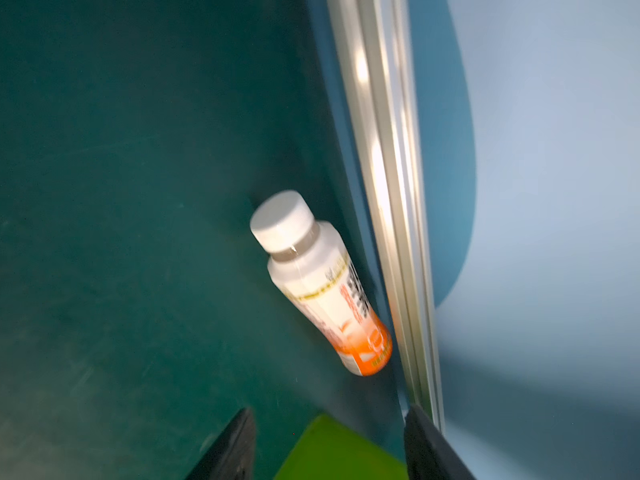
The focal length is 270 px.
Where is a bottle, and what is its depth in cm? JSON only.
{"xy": [313, 274], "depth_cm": 17.9}
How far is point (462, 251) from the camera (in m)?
0.23
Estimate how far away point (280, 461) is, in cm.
26.5
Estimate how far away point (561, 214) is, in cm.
16.3
